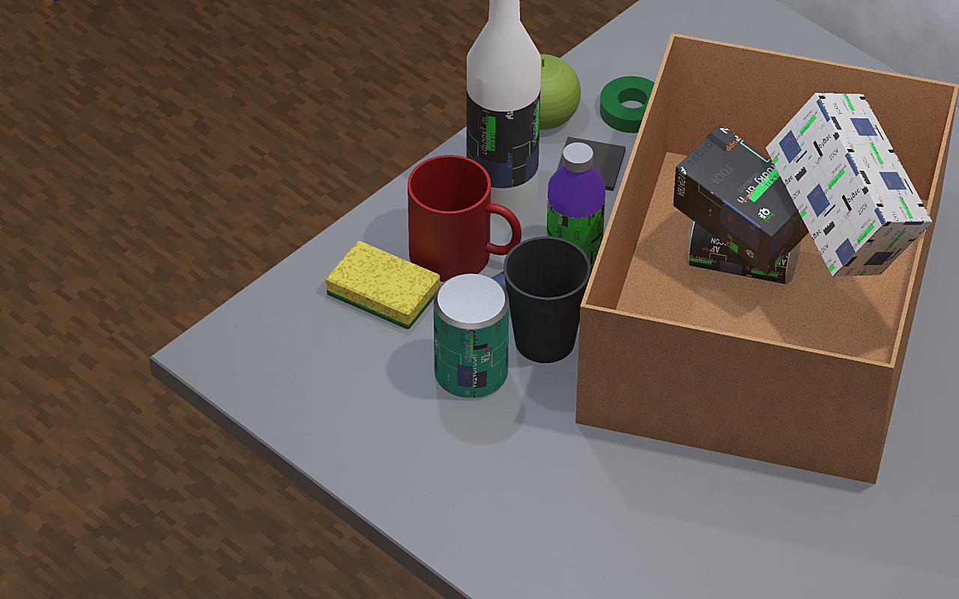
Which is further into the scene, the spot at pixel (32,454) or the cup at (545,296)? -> The spot at pixel (32,454).
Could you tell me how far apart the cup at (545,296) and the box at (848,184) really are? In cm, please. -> 34 cm.
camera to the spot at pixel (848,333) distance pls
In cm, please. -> 303 cm.
